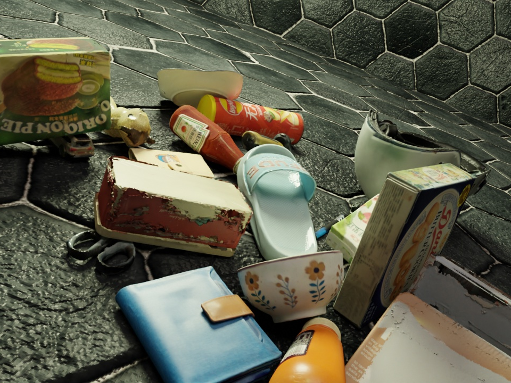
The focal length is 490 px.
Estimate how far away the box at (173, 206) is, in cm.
57.3
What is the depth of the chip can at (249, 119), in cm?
98.1
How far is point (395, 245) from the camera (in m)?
0.578
